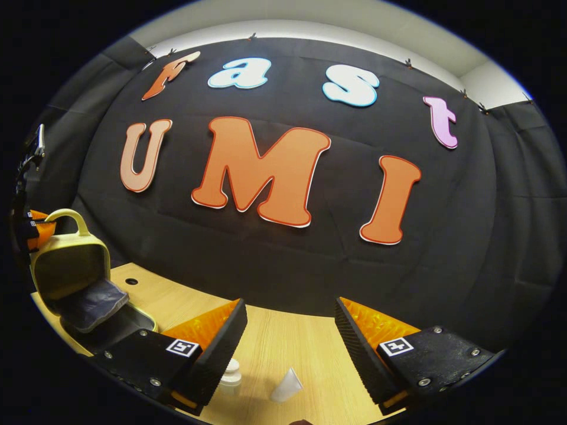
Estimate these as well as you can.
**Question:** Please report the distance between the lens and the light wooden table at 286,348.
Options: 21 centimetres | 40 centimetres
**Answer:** 40 centimetres

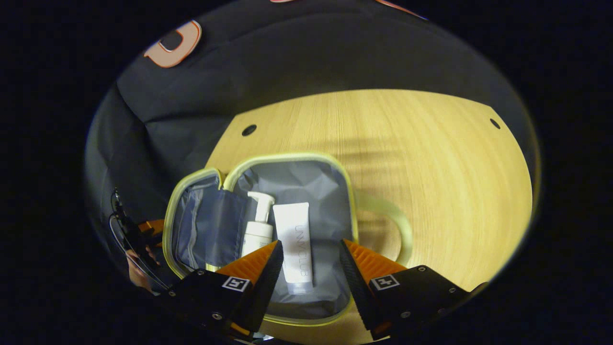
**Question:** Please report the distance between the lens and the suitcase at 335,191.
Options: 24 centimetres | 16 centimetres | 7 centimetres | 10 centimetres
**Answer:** 24 centimetres

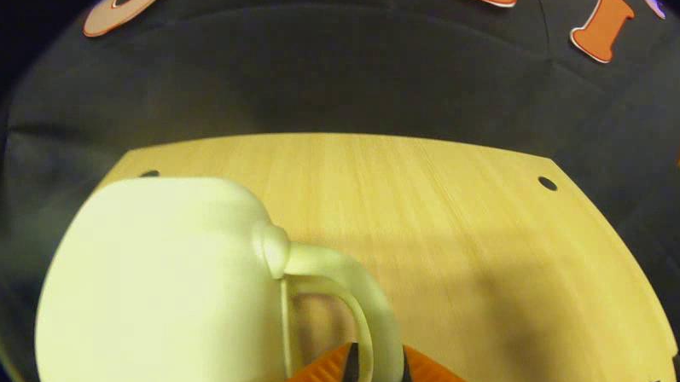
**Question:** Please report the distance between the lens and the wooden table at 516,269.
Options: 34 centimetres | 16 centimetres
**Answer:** 34 centimetres

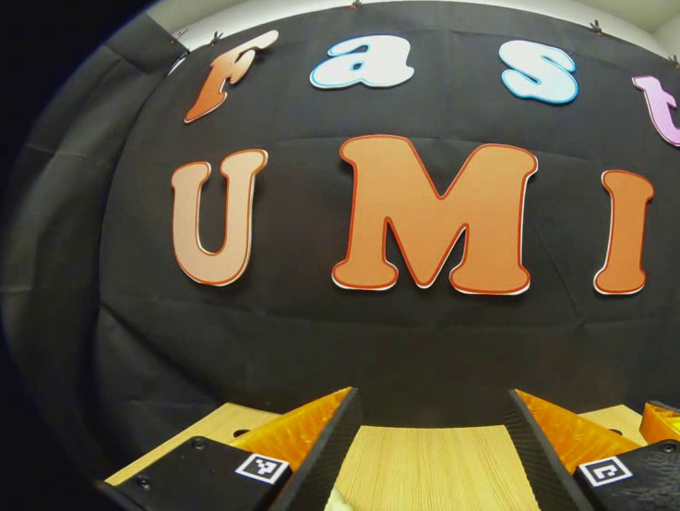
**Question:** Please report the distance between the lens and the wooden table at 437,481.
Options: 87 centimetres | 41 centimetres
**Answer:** 41 centimetres

